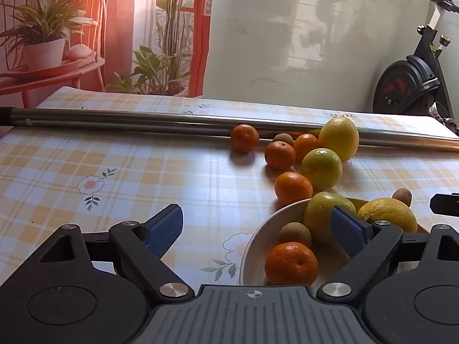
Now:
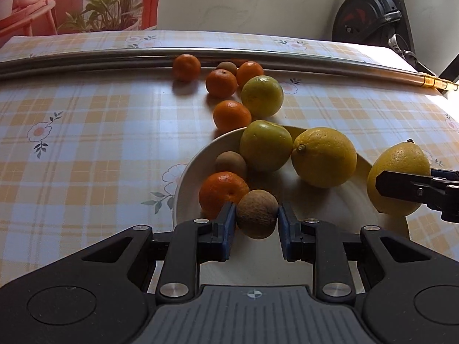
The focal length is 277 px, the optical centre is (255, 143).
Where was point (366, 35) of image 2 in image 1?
[406, 106]
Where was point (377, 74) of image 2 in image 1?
[423, 143]
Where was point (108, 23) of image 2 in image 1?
[155, 89]
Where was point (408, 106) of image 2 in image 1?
[455, 173]
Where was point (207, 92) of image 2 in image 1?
[265, 163]
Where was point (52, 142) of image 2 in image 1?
[104, 197]
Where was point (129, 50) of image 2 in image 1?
[185, 116]
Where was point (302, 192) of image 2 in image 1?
hidden
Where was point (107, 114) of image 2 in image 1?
[164, 177]
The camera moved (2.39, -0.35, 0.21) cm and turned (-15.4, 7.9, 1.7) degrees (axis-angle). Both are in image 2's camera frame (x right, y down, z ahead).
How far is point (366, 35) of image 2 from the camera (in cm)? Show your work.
Same point in image 1: (406, 106)
Lens distortion: too large to triangulate
Depth: about 117.1 cm
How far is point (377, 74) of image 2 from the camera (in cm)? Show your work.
Same point in image 1: (423, 143)
Lens distortion: too large to triangulate
Depth: about 44.8 cm
